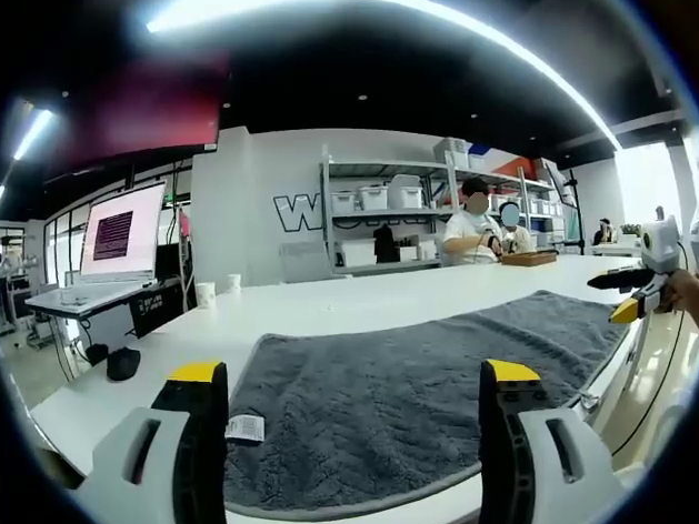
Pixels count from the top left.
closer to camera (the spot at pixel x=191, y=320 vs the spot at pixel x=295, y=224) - The spot at pixel x=191, y=320
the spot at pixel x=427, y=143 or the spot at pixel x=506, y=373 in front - The spot at pixel x=506, y=373
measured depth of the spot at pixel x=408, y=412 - 0.19 metres
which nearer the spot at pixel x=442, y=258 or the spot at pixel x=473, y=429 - The spot at pixel x=473, y=429
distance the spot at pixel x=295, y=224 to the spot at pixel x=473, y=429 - 2.87 metres
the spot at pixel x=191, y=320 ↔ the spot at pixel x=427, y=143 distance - 3.67 metres
